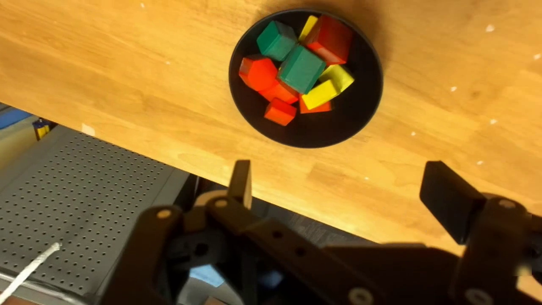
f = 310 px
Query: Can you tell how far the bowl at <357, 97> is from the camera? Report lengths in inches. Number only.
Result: 14.9
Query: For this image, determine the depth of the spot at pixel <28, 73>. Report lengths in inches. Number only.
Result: 19.8
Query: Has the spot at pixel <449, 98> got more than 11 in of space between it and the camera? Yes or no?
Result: yes
